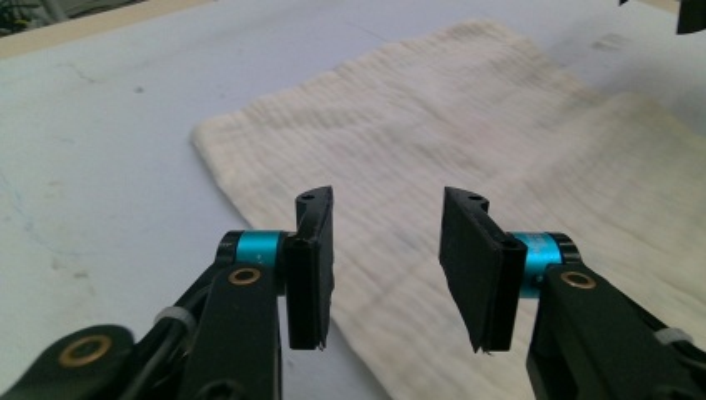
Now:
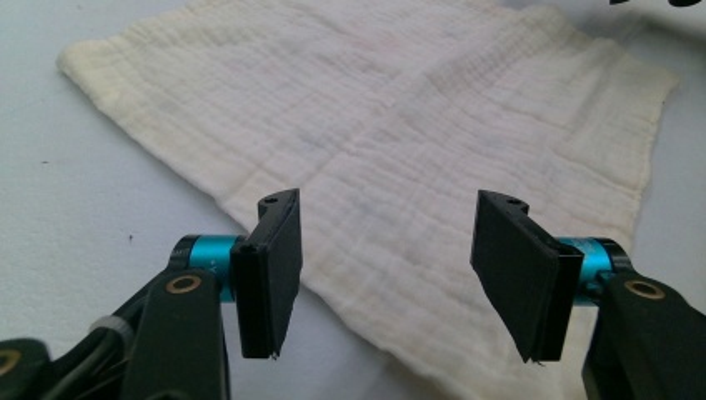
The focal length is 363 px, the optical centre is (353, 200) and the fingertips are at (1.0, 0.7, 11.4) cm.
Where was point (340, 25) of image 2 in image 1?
[439, 111]
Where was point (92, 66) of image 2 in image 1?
[217, 142]
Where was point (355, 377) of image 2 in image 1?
out of view
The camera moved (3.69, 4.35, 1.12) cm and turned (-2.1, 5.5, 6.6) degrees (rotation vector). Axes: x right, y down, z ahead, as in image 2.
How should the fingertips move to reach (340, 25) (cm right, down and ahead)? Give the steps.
Match in image 1: (439, 111)
Lens distortion: small
Without the rotation = (439, 111) rotated by (2.1, -5.5, -6.6) degrees = (392, 91)
Shift in y = 91 - 25 = 66 px
Pixels from centre = 91 - 200 = -109 px
Depth = (focal length * move down - pixels from centre * move ahead) / shift = (363 * 4.35 - (-109) * 1.12) / 66 = (1579.05 - (-122.08)) / 66 = 1701.13 / 66 = 25.8 cm
Right of the camera = (x - centre x) * depth / focal length = (340 - 353) * 25.8 / 363 = -0.9 cm
Down from the camera = (y - centre y) * depth / focal length = (25 - 200) * 25.8 / 363 = -12.4 cm
From the fingertips = (right, down, depth) - fingertips = (-0.9, -12.4, 25.8) - (1.0, 0.7, 11.4) = (-1.9, -13.1, 14.4) cm
If I closed now, would that point be between the fingertips? no
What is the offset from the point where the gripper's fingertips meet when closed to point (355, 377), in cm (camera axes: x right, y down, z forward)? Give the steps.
Match in image 1: out of view, so can't triangulate
Depth by eye: about 11.9 cm
Right of the camera = (x - centre x) * depth / focal length = (355 - 353) * 11.9 / 363 = 0.1 cm
Down from the camera = (y - centre y) * depth / focal length = (377 - 200) * 11.9 / 363 = 5.8 cm
From the fingertips = (right, down, depth) - fingertips = (0.1, 5.8, 11.9) - (1.0, 0.7, 11.4) = (-0.9, 5.1, 0.5) cm
If I closed now, would that point be between the fingertips? no
